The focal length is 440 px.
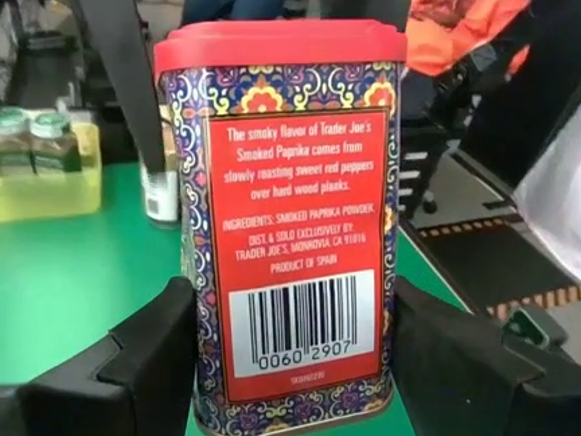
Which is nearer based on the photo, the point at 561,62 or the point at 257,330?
the point at 257,330

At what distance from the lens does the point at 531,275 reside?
2062mm

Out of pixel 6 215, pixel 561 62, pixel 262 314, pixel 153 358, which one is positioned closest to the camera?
pixel 153 358

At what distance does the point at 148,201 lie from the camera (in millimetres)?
523

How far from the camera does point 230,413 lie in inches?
3.45

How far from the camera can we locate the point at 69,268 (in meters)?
0.466

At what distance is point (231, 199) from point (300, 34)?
0.031m

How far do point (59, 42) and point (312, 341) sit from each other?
3407 mm

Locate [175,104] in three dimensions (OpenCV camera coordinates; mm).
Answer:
(-21, -21, 79)

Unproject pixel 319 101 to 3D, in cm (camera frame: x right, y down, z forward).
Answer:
(0.5, -2.1, 8.0)

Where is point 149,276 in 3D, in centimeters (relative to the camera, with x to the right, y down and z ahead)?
(-15.9, 6.6, 47.8)

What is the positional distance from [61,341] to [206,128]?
40.2 cm

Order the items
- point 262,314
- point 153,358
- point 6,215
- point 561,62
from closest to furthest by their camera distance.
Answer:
1. point 153,358
2. point 262,314
3. point 6,215
4. point 561,62

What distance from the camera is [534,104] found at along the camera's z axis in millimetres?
2359

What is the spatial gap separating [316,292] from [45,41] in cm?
340.8

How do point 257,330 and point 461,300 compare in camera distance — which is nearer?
point 257,330

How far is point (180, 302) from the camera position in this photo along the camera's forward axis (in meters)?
0.087

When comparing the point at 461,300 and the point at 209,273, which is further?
the point at 461,300

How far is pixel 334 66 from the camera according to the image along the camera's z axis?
0.261ft

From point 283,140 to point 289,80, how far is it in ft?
0.035

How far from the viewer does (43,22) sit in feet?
9.423

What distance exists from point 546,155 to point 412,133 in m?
1.838

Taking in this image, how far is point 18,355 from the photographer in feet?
1.226
